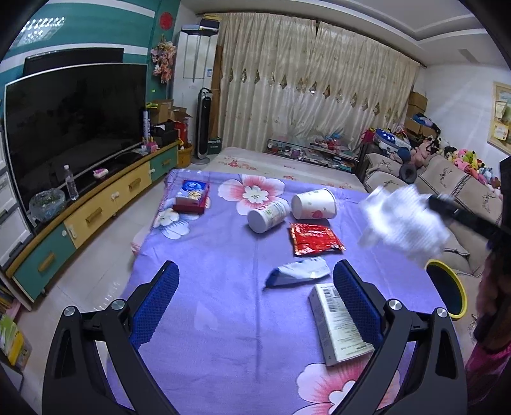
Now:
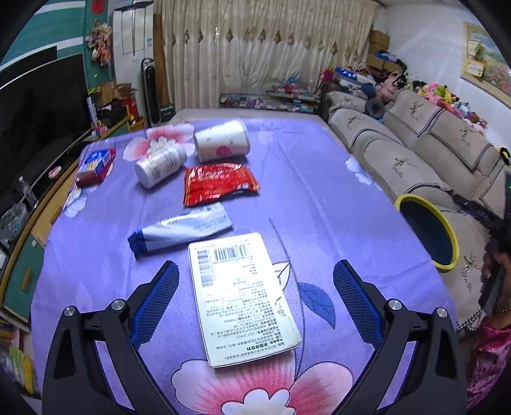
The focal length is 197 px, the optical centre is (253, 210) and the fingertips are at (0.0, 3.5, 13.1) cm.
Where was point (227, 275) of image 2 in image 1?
[342, 305]
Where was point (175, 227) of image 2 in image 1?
[296, 270]
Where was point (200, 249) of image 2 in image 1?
[324, 288]
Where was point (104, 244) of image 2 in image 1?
[225, 274]
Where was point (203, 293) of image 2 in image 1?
[331, 316]
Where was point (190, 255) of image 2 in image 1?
[316, 291]
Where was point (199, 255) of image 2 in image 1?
[324, 292]
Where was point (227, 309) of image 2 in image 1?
[345, 325]
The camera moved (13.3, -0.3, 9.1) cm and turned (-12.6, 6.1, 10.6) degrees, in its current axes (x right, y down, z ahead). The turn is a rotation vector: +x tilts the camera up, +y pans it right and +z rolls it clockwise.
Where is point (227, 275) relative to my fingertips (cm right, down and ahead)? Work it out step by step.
In image 1: (342, 305)
Lens distortion: too large to triangulate
Estimated depth: about 16.1 cm
Right of the camera: about -2.3 cm
Down from the camera: about 5.6 cm
From the fingertips = (right, down, depth) - fingertips = (-2.3, 5.6, 16.1) - (0.0, 3.5, 13.1) = (-2.3, 2.1, 3.0) cm
Between the fingers? no
